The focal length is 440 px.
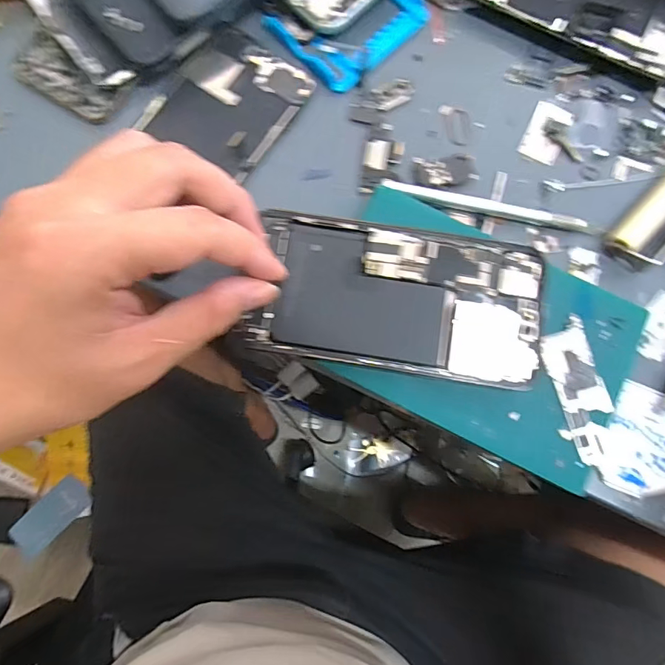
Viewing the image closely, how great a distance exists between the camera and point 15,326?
0.145 metres

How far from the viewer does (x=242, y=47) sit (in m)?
0.275

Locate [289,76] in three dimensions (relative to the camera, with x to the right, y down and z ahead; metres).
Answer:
(-0.026, -0.159, 0.275)

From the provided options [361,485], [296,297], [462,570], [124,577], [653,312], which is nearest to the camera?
[296,297]

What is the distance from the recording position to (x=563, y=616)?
0.473 m

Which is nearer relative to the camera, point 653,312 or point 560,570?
point 653,312

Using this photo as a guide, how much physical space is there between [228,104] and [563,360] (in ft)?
0.808

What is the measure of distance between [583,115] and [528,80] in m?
0.041

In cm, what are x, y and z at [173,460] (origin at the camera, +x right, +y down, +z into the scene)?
(-16.0, 12.9, 44.5)

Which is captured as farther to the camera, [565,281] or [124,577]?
[124,577]

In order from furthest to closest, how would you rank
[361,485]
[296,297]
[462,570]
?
[361,485]
[462,570]
[296,297]

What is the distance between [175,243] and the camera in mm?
163

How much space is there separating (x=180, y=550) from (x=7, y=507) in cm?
71.4

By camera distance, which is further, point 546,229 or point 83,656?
point 83,656

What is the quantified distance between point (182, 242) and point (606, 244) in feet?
0.781

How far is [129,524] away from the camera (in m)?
0.433

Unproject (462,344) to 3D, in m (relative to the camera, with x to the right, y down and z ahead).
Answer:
(0.067, 0.006, 0.228)

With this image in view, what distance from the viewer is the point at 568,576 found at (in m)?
0.482

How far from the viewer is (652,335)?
0.845ft

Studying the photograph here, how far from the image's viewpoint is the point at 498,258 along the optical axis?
0.235 metres

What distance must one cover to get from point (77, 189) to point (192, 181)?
42mm

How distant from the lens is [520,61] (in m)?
0.282
